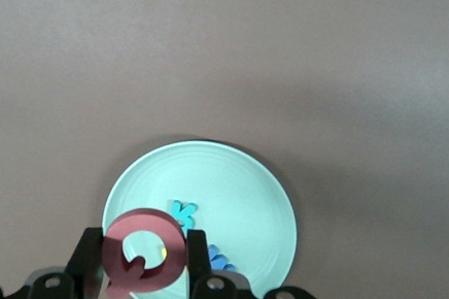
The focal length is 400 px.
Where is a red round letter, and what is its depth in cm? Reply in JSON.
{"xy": [143, 219], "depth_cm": 15.1}
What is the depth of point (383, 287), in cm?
42.3
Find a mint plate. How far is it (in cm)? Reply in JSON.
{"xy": [258, 202], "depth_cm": 41.7}
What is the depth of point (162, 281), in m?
0.153
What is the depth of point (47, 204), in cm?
45.0
